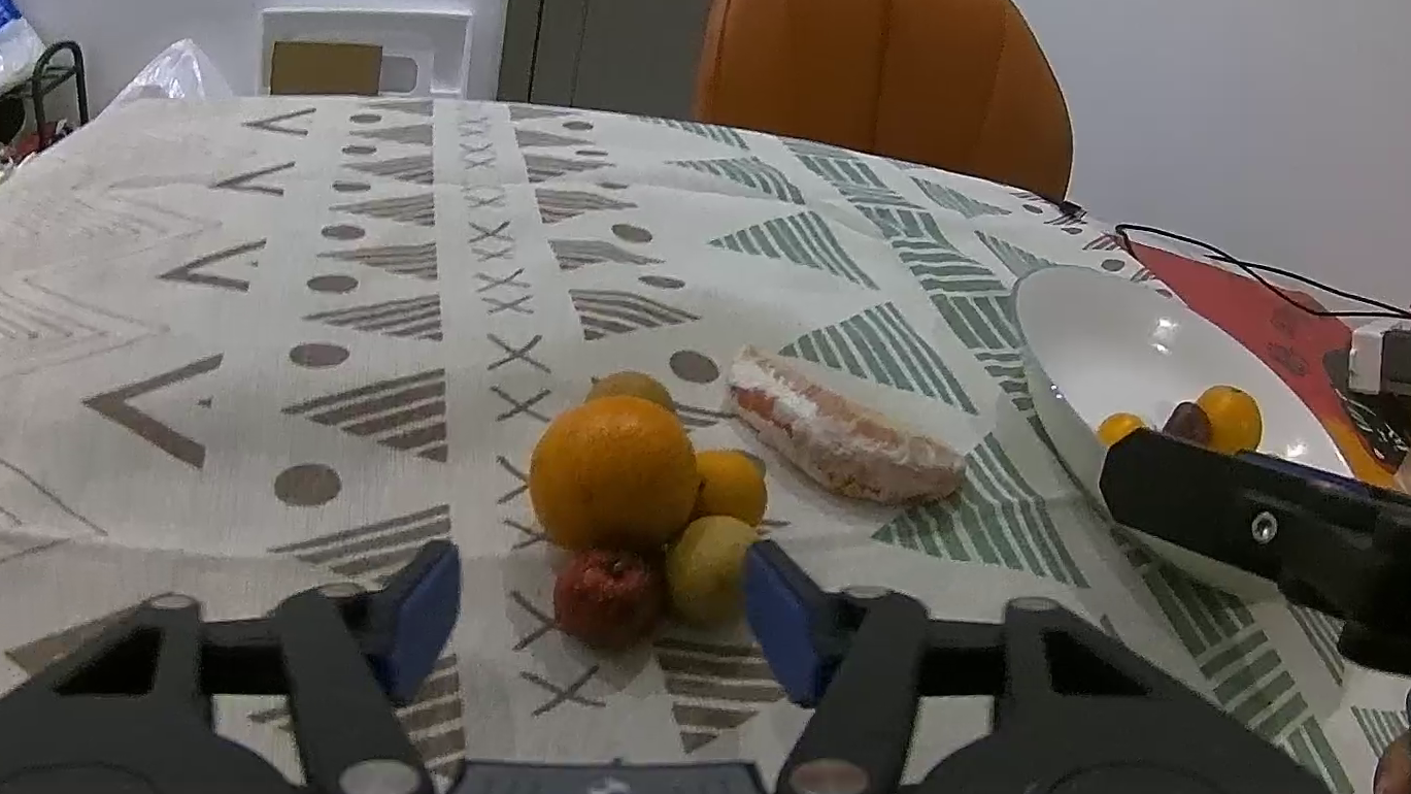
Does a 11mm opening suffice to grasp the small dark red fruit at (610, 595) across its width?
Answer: no
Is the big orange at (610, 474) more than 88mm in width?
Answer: no
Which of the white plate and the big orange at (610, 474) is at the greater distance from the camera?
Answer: white plate
